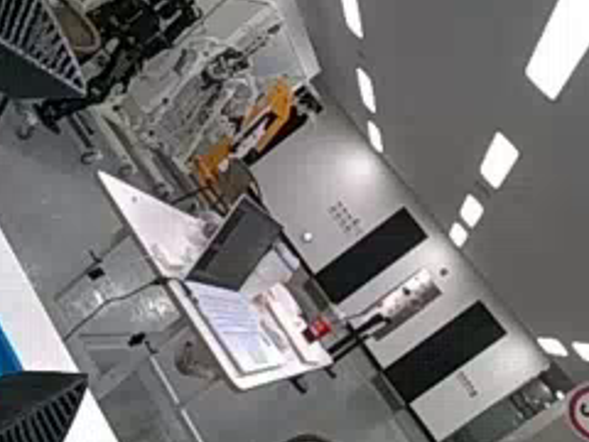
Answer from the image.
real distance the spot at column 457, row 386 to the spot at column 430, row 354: 0.70 m
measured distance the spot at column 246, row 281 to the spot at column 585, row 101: 2.81 m
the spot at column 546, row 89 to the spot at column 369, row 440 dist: 3.93 m
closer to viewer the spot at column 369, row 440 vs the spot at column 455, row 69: The spot at column 455, row 69
